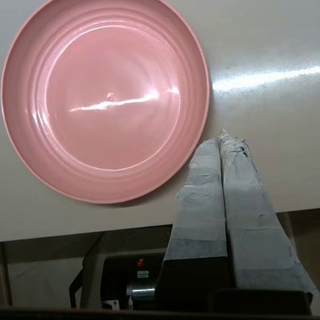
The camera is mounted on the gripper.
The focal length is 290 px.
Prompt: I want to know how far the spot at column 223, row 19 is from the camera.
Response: 257mm.

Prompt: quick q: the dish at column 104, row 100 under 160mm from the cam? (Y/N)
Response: N.

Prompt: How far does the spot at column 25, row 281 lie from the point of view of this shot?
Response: 1401mm.

